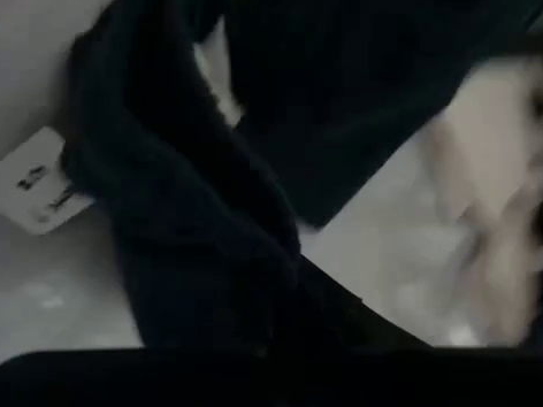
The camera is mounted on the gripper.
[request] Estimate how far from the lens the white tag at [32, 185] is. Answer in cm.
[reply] 16.4 centimeters.
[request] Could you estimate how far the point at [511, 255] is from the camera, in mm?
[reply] 482 millimeters.
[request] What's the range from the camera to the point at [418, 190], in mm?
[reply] 374 millimeters.
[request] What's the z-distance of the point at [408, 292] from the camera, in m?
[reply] 0.371 meters.
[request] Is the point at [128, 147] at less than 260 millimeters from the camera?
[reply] Yes.
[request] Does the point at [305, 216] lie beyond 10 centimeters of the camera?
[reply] Yes.
